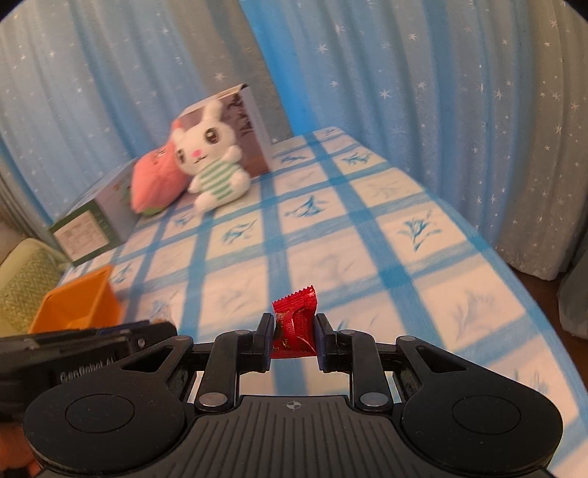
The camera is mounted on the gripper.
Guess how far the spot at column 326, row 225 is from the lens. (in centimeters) 36 cm
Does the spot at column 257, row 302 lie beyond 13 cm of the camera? Yes
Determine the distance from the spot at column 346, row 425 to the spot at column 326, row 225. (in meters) 0.32 m
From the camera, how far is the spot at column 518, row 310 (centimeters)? 19 cm
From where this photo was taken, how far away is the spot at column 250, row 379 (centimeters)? 23 cm
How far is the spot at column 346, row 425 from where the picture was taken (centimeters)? 5 cm
